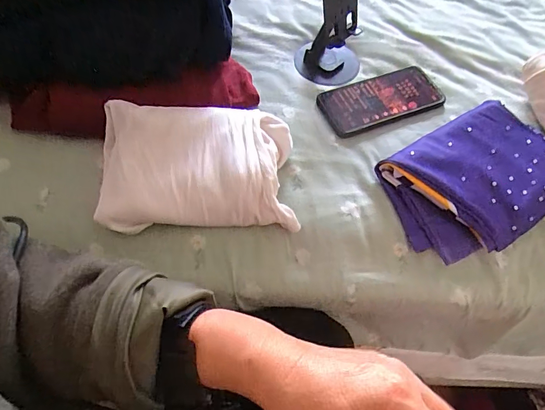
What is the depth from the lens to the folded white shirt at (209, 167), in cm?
43.1
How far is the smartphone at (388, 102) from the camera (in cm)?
53.1
